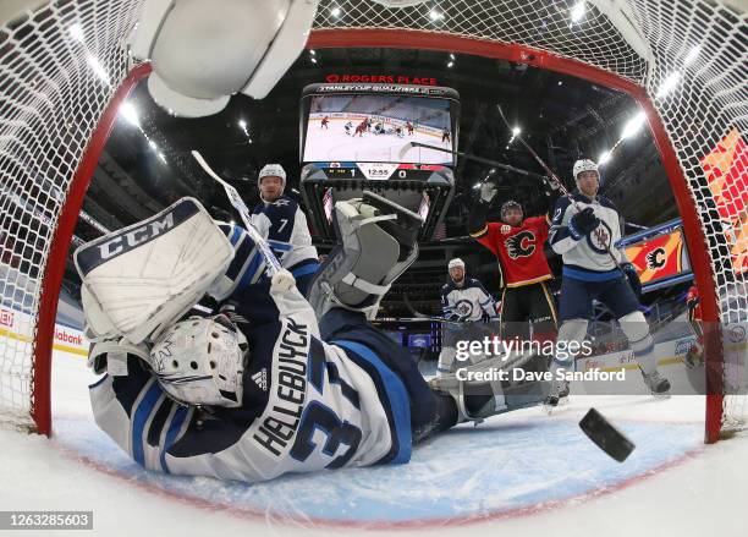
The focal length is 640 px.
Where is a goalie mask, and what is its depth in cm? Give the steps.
Pixel: (202, 361)
Endpoints: (152, 349), (242, 372)
Span in pixels = sqrt((242 - 152)^2 + (372 - 349)^2) = 93 px
Physical span: about 25.0 cm
Distance from the camera = focal length * physical span / span in pixels = 640 * 25.0 / 93 = 172.0 cm
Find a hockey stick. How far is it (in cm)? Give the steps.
Pixel: (556, 182)
Endpoints: (496, 105), (625, 278)
Span in pixels = sqrt((625 - 496)^2 + (278 - 105)^2) = 216 px
Physical span: about 139.9 cm
Distance from the camera = focal length * physical span / span in pixels = 640 * 139.9 / 216 = 414.5 cm
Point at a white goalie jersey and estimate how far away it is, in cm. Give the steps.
Pixel: (274, 409)
Endpoints: (95, 416), (406, 392)
Span in pixels = sqrt((406 - 95)^2 + (416 - 392)^2) = 312 px
Physical span: about 90.9 cm
Distance from the camera = focal length * physical span / span in pixels = 640 * 90.9 / 312 = 186.5 cm
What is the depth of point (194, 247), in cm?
176.3
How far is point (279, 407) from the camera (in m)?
1.80
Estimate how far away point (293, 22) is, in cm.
167.8
